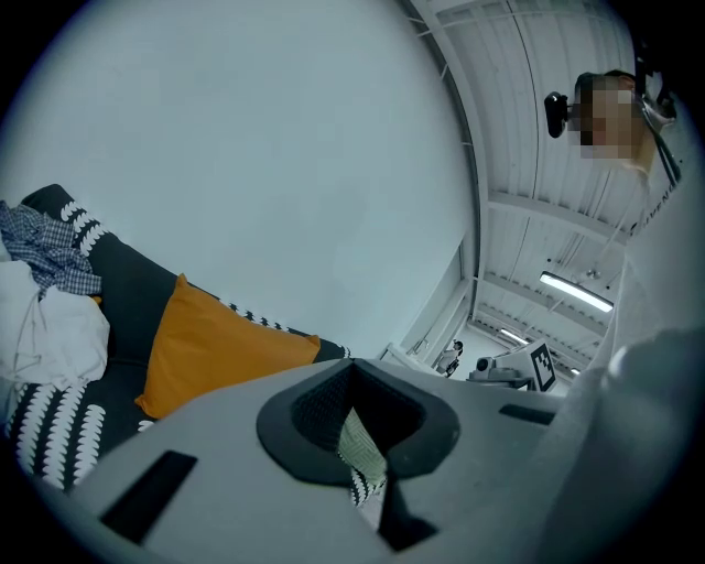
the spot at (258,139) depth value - 38.9 centimeters
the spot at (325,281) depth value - 74.7 centimeters
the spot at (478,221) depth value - 199.2 centimeters
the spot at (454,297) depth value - 284.8 centimeters
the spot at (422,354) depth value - 274.5 centimeters
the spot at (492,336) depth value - 410.2 centimeters
